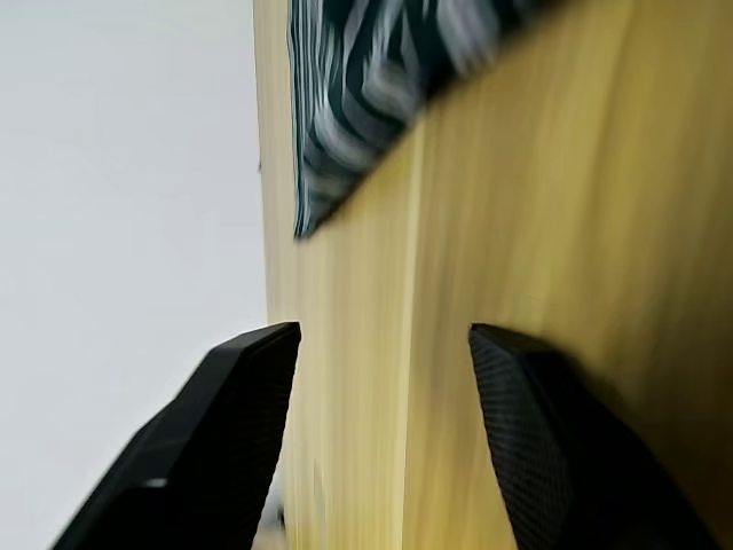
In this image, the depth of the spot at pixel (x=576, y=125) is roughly 75 millimetres.
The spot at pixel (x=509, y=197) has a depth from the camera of 94 millimetres.
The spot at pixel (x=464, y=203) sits 110 millimetres from the camera.
